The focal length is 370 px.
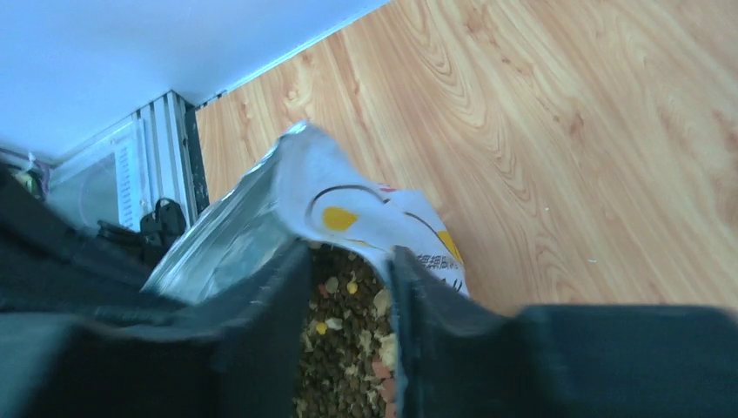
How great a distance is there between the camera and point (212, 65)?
2.005 feet

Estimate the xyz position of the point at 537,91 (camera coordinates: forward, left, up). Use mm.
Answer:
(421, -195, 131)

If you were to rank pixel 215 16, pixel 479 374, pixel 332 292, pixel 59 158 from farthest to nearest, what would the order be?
pixel 59 158
pixel 215 16
pixel 332 292
pixel 479 374

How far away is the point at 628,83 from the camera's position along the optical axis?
1.281 ft

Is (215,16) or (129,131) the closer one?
(215,16)

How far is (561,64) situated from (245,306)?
45.8 centimetres

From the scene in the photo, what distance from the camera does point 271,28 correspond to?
58.0 centimetres

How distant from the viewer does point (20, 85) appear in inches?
21.35

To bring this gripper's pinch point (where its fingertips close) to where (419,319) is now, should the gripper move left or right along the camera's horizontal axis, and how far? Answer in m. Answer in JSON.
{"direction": "right", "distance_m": 0.017}

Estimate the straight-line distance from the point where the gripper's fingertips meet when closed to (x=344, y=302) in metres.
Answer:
0.14

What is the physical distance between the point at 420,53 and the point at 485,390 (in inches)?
19.69

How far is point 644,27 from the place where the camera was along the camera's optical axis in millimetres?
401

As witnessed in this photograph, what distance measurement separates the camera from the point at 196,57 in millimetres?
589

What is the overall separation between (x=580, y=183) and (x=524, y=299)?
0.13m

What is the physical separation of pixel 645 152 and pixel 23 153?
3.045ft

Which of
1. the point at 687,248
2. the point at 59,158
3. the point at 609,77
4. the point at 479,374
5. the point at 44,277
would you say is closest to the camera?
the point at 479,374

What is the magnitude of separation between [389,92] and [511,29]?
16.6 cm

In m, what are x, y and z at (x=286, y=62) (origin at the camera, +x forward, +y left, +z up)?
(0.563, 0.119, 0.219)

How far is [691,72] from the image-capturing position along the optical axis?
1.223 feet

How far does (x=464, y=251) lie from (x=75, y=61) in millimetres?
601

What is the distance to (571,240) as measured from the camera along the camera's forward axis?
367mm

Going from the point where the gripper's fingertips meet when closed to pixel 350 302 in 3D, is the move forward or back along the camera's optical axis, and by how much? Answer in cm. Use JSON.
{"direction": "forward", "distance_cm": 12.6}

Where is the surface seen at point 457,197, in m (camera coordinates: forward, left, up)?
(0.418, -0.103, 0.011)

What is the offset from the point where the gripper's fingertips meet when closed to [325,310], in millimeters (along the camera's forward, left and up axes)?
(131, 24, -60)

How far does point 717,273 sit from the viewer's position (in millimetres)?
321

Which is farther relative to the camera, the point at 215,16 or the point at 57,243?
the point at 215,16

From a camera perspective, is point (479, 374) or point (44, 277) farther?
point (44, 277)
